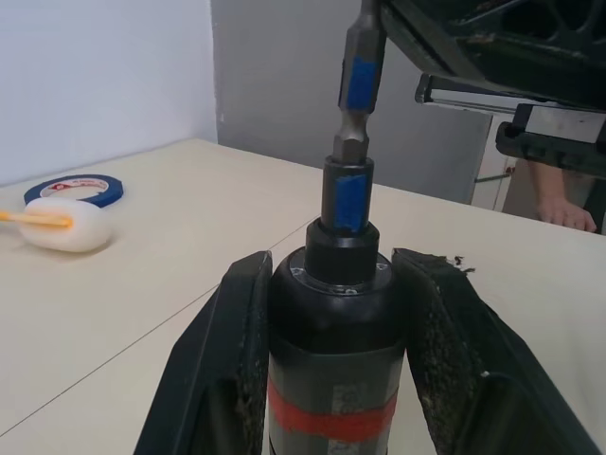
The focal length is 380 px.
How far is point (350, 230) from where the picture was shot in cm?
7.8

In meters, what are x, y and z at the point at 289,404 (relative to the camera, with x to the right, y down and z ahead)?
(-0.003, 0.041, 0.086)

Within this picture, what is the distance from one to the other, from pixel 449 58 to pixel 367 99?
18 mm

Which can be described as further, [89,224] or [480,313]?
[89,224]

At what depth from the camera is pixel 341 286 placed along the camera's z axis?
7.9 centimetres

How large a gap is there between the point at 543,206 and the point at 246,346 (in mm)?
915

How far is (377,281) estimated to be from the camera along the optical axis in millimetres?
82

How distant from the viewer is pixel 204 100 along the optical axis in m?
0.921

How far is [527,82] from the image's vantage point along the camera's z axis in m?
0.073

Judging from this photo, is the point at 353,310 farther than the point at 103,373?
No

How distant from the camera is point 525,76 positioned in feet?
0.235

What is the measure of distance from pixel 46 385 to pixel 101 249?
155mm

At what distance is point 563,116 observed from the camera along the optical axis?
9.4 cm

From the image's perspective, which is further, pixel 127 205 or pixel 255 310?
pixel 127 205

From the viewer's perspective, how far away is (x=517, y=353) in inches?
2.44

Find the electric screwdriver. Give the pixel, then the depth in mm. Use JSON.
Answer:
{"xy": [333, 380], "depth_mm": 79}

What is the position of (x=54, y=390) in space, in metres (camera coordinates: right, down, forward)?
(-0.152, 0.098, 0.225)
